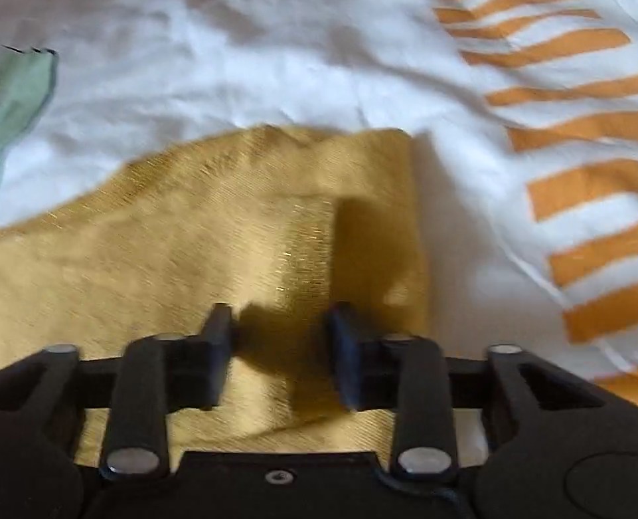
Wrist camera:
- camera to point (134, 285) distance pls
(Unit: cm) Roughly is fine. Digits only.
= 18
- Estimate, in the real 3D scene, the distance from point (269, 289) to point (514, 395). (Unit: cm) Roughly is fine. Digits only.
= 10
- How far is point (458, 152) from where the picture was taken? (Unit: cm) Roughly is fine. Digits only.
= 20
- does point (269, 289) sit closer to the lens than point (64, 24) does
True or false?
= true
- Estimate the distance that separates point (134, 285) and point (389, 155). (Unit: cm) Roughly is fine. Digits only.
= 11
